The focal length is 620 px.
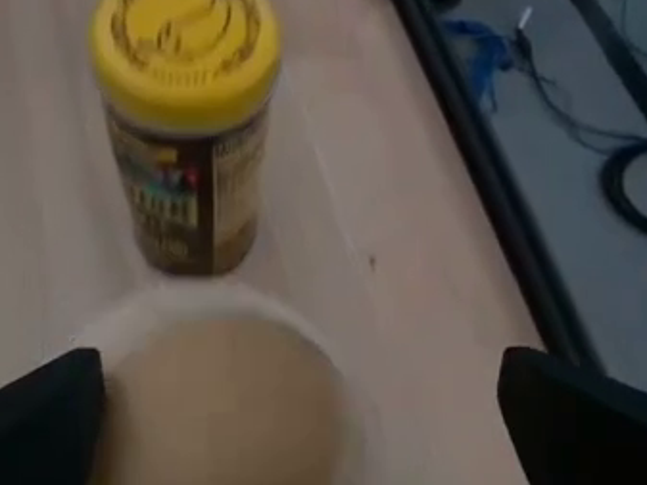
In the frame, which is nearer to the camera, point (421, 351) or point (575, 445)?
point (575, 445)

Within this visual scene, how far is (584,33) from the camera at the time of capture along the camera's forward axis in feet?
5.404

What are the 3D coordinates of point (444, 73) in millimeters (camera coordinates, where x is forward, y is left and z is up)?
(492, -89, 127)

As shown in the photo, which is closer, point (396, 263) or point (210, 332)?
point (210, 332)

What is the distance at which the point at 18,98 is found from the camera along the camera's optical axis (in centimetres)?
27.0

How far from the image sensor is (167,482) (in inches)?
3.99

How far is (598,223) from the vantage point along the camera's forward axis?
1.392m

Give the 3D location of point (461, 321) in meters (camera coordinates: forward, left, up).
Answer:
(0.416, -0.088, -0.051)

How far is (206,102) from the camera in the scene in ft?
0.493

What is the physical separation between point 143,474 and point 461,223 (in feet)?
1.225

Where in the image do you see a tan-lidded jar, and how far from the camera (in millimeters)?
[214,434], 106 millimeters

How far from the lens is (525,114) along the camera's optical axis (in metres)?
1.500

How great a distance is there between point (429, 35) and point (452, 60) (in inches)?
1.22

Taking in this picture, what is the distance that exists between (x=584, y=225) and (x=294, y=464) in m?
1.388

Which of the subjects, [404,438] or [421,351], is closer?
[404,438]

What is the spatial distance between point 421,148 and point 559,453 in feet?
1.293

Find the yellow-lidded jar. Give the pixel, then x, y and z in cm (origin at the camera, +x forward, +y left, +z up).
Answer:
[183,114], at (15.1, 3.4, 3.1)

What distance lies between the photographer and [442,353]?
0.404 m

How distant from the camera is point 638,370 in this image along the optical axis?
4.109 ft
